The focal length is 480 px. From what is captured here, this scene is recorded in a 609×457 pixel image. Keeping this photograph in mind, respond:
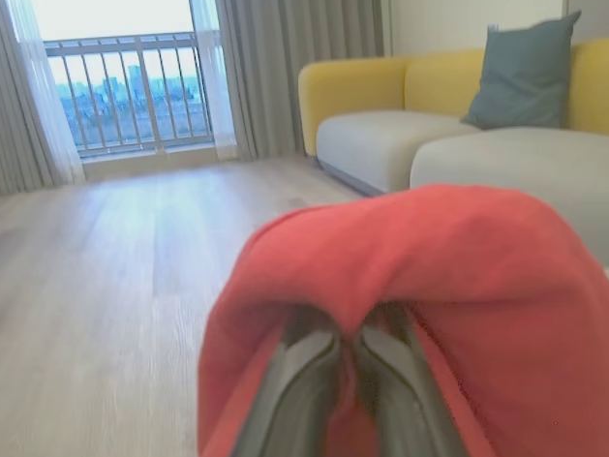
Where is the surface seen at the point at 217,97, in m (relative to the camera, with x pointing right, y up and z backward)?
(-0.628, 0.956, -3.537)

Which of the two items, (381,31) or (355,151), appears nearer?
(355,151)

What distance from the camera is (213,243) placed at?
1945mm

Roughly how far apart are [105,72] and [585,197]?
126.92 inches

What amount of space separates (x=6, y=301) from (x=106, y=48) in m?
2.232

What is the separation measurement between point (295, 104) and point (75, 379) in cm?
280.3

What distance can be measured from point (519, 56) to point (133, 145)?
2.729m

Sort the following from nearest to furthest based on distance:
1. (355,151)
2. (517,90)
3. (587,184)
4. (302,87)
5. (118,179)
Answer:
(587,184), (517,90), (355,151), (302,87), (118,179)

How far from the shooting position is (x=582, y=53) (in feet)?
5.277

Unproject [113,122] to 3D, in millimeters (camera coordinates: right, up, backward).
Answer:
(-1324, 744, -3477)

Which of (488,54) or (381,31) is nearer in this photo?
(488,54)

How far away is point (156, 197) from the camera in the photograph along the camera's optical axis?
9.114 feet

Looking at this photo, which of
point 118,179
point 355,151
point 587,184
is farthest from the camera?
point 118,179

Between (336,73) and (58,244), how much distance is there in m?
1.713

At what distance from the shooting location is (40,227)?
244.3cm

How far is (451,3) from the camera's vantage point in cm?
276.3

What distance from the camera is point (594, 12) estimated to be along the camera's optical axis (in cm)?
174.1

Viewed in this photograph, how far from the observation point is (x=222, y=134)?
3.613 meters

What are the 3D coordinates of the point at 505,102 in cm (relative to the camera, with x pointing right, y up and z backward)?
(79.5, 50.3, -180.0)

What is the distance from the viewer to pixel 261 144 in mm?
3646

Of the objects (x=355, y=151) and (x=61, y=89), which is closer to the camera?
(x=355, y=151)

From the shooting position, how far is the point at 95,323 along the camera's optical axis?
1.425 m

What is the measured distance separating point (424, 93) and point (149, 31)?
194.0 cm
